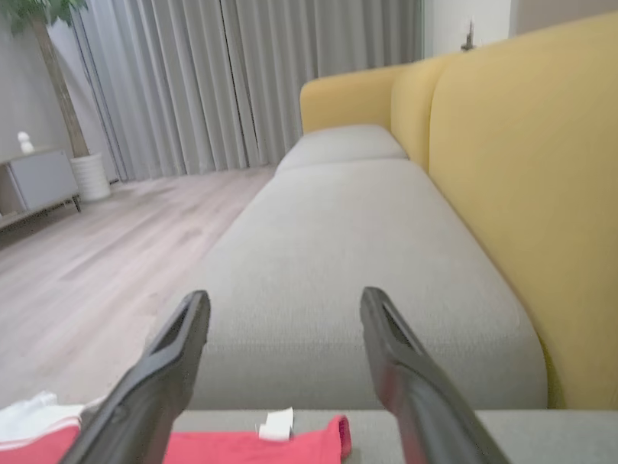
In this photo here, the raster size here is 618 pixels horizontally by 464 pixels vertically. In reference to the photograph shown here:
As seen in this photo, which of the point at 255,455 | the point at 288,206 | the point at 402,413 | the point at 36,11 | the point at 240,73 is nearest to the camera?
the point at 402,413

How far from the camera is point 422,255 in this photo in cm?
62.7

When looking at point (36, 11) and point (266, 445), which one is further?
point (36, 11)

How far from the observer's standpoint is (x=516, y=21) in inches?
55.79

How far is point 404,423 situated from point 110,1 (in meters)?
4.171

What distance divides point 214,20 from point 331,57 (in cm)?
103.0

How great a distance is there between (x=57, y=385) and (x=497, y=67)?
127.2 cm

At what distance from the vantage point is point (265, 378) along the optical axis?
1.561ft

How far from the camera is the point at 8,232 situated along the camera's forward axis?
2.476 meters

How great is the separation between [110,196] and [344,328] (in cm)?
323.8

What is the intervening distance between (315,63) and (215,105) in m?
0.965

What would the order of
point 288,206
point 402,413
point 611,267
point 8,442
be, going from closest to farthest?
point 402,413
point 8,442
point 611,267
point 288,206

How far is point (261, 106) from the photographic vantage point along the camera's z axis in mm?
3464

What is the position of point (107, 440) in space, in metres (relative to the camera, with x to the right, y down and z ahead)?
(-0.035, 0.036, 0.058)

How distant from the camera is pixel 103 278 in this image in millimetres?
1561

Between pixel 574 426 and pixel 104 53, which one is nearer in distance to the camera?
pixel 574 426

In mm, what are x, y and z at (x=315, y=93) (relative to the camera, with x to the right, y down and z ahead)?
(41, -954, 2731)

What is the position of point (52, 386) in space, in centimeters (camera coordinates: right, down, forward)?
(-69.4, 41.5, 92.2)

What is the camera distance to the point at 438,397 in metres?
0.073

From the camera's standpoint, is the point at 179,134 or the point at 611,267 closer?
the point at 611,267

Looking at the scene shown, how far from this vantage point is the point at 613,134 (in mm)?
397

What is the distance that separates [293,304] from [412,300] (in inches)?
6.42

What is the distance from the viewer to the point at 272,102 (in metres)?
3.448
